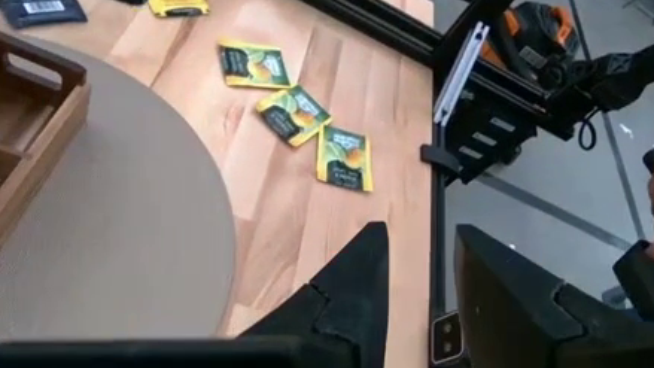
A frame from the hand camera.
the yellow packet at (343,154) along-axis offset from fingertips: 42.7 cm
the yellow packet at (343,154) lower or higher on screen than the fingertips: Higher
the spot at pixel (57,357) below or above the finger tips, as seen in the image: Below
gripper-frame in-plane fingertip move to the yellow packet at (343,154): Left 5.3 cm / down 12.1 cm
